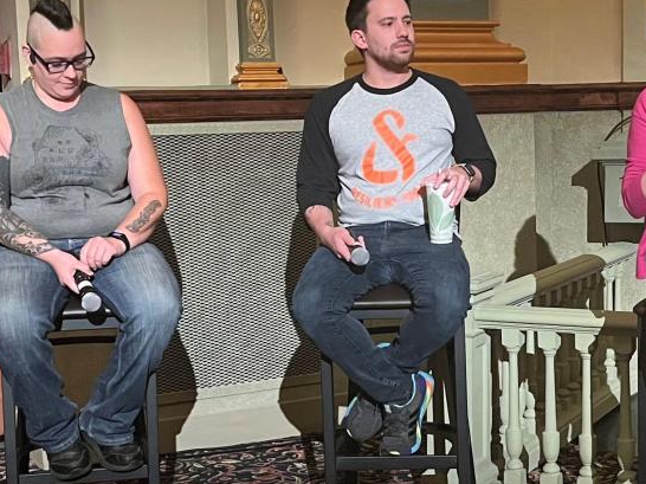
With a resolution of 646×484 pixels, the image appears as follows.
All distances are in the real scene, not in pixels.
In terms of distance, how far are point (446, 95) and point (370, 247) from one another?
1.35ft

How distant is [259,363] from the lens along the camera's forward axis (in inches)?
171

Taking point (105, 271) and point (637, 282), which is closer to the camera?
point (105, 271)

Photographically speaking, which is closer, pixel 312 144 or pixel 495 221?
pixel 312 144

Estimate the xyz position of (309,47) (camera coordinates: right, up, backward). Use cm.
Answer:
(-5, 69, -480)

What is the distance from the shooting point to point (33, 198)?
3071 mm

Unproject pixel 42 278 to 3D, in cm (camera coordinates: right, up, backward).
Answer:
(-62, -8, -295)

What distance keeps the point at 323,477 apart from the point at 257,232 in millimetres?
903

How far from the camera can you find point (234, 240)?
168 inches

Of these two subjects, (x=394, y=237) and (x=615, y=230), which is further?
(x=615, y=230)

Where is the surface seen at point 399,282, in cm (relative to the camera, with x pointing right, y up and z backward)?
(18, -9, -309)

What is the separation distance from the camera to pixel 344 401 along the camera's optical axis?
4.52 meters

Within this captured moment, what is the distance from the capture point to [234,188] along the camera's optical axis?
4239 millimetres

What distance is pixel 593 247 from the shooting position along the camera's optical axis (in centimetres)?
484

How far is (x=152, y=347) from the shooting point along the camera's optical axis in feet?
9.68

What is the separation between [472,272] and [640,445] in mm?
852

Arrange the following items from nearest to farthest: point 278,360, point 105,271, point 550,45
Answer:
point 105,271 < point 278,360 < point 550,45

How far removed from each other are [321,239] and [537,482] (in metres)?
0.94

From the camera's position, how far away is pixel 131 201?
3.14m

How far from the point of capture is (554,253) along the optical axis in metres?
4.88

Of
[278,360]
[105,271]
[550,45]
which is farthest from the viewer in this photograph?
[550,45]

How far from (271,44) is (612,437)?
169 centimetres

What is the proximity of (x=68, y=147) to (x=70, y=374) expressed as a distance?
116 centimetres
